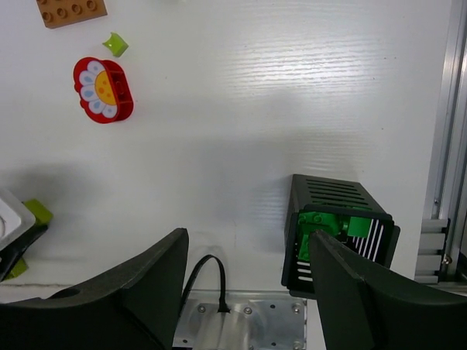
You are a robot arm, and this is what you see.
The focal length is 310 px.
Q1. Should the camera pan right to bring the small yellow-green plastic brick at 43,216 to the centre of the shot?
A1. No

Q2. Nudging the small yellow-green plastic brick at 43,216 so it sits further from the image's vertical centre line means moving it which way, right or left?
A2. Left

